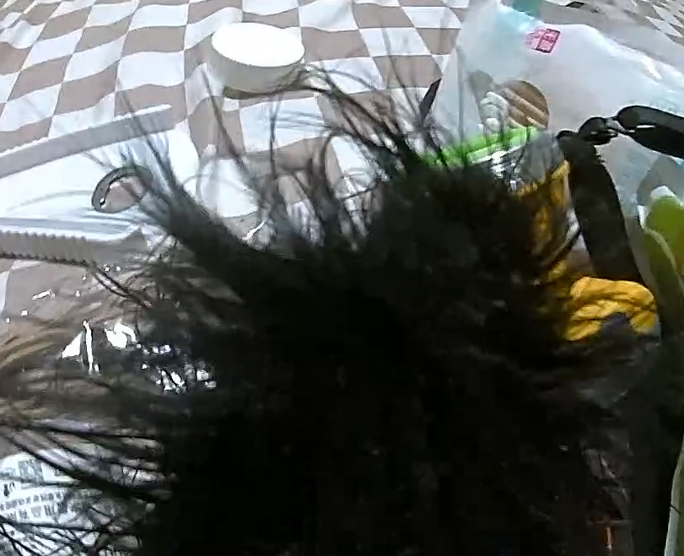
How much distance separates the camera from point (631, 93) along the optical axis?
0.18 meters

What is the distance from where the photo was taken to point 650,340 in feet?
0.34

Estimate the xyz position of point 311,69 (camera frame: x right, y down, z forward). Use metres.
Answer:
(-0.017, -0.118, 0.274)

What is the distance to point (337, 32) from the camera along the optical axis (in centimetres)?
30.3

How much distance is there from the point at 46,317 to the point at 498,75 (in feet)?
0.67

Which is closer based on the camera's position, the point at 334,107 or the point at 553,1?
the point at 334,107

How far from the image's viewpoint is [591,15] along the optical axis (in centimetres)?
18.2

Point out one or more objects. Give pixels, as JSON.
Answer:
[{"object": "black feather tuft", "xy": [358, 419]}]

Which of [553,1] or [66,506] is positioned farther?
[553,1]

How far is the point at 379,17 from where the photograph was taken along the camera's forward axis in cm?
32.4

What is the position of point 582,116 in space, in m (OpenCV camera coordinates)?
(0.096, -0.071, 0.191)

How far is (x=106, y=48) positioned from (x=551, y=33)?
0.26 metres

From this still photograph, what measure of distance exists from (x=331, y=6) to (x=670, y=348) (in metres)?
0.32

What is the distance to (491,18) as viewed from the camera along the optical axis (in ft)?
0.66

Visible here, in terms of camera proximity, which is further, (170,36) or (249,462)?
(170,36)

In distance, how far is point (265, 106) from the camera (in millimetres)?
250

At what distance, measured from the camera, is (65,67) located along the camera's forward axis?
10.92 inches

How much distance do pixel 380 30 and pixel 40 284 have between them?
0.820ft
